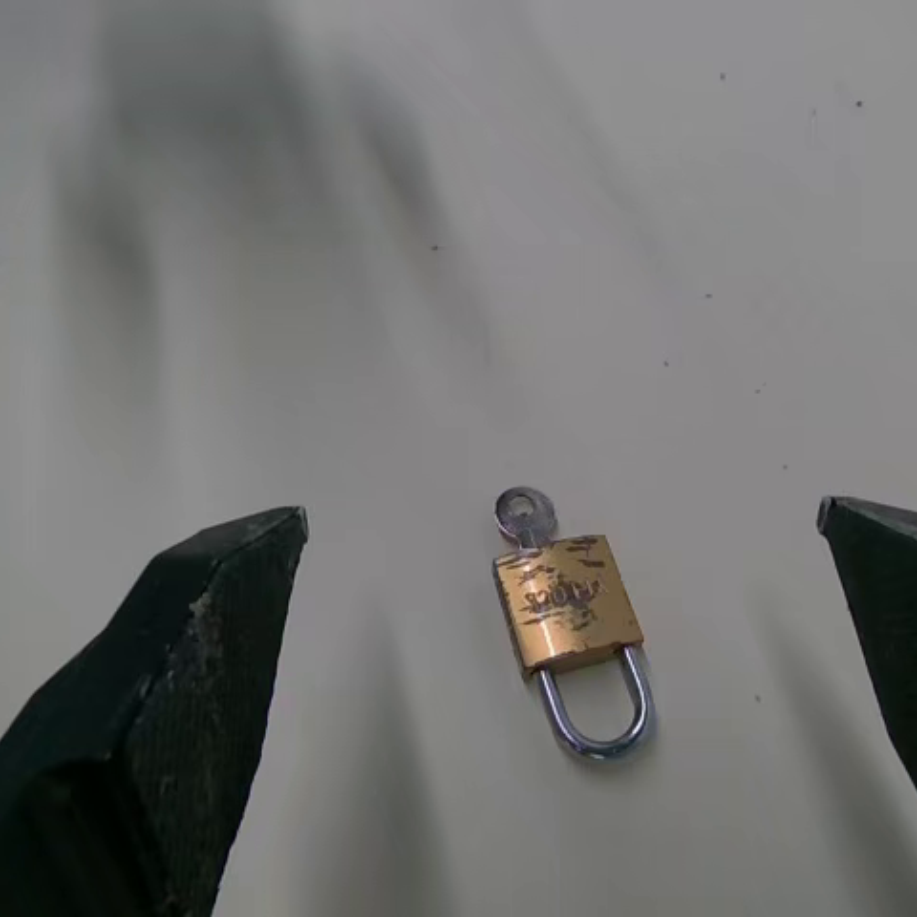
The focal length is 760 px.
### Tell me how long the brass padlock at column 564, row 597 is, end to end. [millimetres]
approximately 60 mm

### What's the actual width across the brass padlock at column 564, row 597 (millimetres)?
approximately 25 mm

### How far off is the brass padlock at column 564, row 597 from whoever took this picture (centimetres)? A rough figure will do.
approximately 15 cm

